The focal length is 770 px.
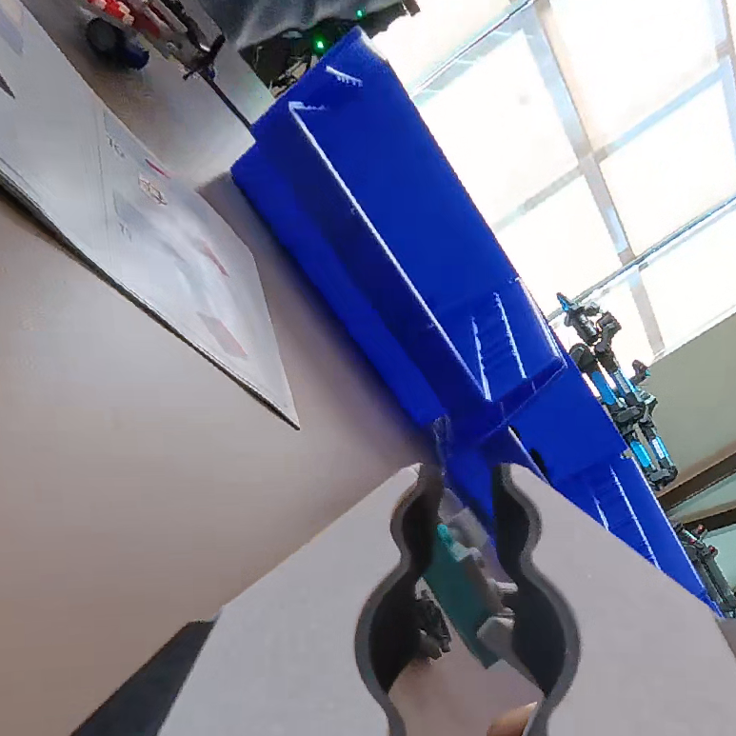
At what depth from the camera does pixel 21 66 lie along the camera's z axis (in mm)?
311

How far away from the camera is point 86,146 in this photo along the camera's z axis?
32.5 centimetres

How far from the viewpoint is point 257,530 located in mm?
250

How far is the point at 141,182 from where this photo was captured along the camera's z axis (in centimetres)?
35.2

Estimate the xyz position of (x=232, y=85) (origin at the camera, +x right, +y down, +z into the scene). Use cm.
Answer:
(-8.9, -19.0, 64.1)

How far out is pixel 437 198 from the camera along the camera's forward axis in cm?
72.7

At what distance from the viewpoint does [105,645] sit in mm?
163

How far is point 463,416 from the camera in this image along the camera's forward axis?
49.5cm

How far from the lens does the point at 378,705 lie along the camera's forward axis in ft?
0.25

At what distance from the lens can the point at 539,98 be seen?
3.43 meters
